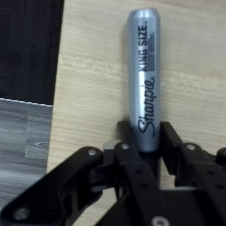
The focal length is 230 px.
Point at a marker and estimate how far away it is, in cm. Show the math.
Pixel: (144, 72)
Edges: (128, 80), (159, 80)
Span in pixels = 159 - 128 = 31 px
Real span ≈ 1.9 cm
Distance from the camera = focal length × real span / span in pixels = 230 × 1.9 / 31 = 14.1 cm
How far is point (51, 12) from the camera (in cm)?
89.9
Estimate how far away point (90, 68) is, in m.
0.162
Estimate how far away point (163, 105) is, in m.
0.169
